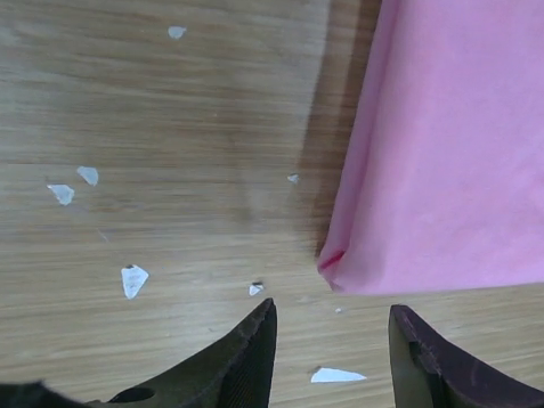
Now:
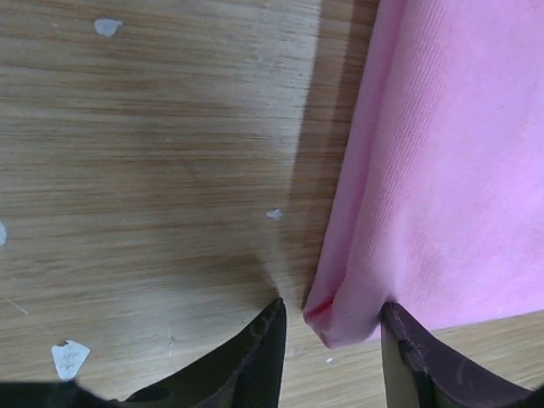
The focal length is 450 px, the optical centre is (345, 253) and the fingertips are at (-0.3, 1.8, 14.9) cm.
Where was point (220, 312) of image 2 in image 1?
[247, 256]
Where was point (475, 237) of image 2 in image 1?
[461, 212]
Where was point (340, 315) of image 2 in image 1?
[346, 272]
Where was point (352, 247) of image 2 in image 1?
[356, 216]
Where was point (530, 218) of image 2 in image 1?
[514, 198]
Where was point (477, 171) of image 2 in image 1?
[461, 155]
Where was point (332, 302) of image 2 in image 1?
[340, 258]
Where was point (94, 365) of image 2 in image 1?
[150, 287]
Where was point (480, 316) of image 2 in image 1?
[469, 283]
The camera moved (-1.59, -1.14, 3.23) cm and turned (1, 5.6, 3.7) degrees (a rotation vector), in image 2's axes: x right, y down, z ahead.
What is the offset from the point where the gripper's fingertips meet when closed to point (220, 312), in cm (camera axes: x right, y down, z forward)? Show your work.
In image 1: (247, 256)
Lens distortion: small
Corrected for the turn = (247, 256) rotated by (-1, -5.6, -3.7) degrees = (200, 272)
Disparity in y = 272 - 312 = -40 px
Pixels from centre = 272 - 253 = 19 px
Depth = (focal length * move down - pixels from centre * move ahead) / disparity = (450 * (-1.14) - 19 * 3.23) / (-40) = (-513 - 61.37) / (-40) = -574.37 / (-40) = 14.4 cm
Right of the camera = (x - centre x) * depth / focal length = (220 - 345) * 14.4 / 450 = -4.0 cm
Down from the camera = (y - centre y) * depth / focal length = (312 - 253) * 14.4 / 450 = 1.9 cm
From the fingertips = (right, down, depth) - fingertips = (-4.0, 1.9, 14.4) - (-0.3, 1.8, 14.9) = (-3.7, 0.1, -0.5) cm
Is that point where the fingertips would close? maybe
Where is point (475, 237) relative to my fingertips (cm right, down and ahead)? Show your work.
In image 1: (461, 212)
Lens distortion: small
Corrected for the turn = (461, 212) rotated by (-1, -5.6, -3.7) degrees = (412, 215)
Disparity in x = 412 - 475 = -63 px
Pixels from centre = 412 - 345 = 67 px
Depth = (focal length * move right - pixels from centre * move ahead) / disparity = (450 * (-1.59) - 67 * 3.23) / (-63) = (-715.5 - 216.41) / (-63) = -931.91 / (-63) = 14.8 cm
Right of the camera = (x - centre x) * depth / focal length = (475 - 345) * 14.8 / 450 = 4.3 cm
Down from the camera = (y - centre y) * depth / focal length = (237 - 253) * 14.8 / 450 = -0.5 cm
From the fingertips = (right, down, depth) - fingertips = (4.3, -0.5, 14.8) - (-0.3, 1.8, 14.9) = (4.6, -2.3, -0.1) cm
Is that point where the fingertips would close? no
